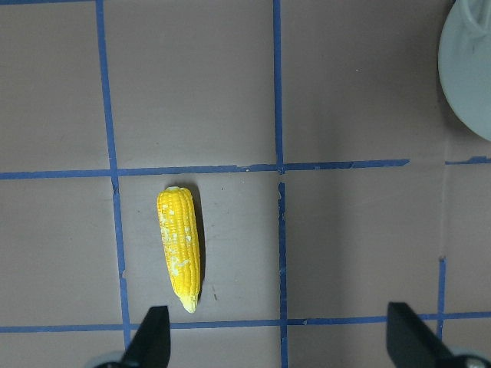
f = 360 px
how far do I still have to push forward to be even with the corn at (174, 201)
Use a full sentence.
Answer:
The remaining forward travel before the fingers are even with the corn at (174, 201) is 31.6 cm.
Is the corn at (174, 201) right of the gripper or left of it? Use a full sentence.
Answer:
To bring the tool in line with the corn at (174, 201), nudge it left.
